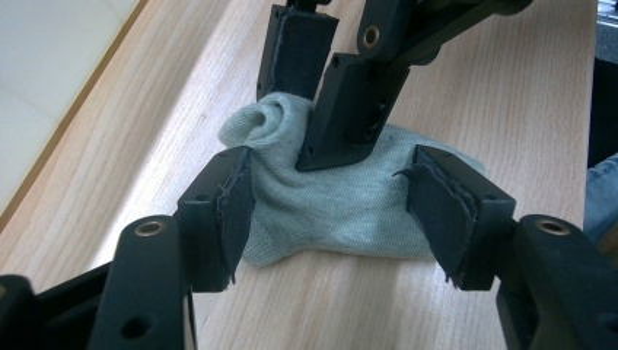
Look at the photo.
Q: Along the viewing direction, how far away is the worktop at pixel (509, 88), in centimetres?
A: about 13.9 centimetres
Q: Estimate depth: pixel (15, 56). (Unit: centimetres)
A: about 11.3 centimetres
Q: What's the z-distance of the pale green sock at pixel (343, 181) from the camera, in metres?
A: about 0.105 metres
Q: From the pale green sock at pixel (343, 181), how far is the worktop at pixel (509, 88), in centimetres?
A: about 9.4 centimetres
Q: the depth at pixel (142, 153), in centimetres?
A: about 13.7 centimetres
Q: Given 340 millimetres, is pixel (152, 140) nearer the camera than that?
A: yep
